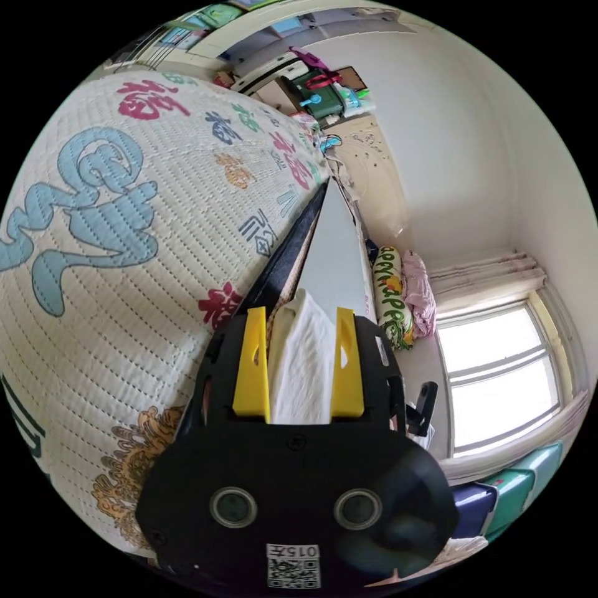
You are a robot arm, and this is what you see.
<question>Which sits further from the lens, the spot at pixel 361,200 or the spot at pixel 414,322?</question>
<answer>spot at pixel 361,200</answer>
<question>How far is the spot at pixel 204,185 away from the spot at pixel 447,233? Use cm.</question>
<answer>387</answer>
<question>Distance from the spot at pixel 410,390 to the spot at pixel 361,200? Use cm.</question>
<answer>291</answer>
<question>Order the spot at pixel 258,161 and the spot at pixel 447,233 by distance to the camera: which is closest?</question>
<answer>spot at pixel 258,161</answer>
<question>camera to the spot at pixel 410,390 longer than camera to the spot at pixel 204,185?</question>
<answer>Yep.</answer>
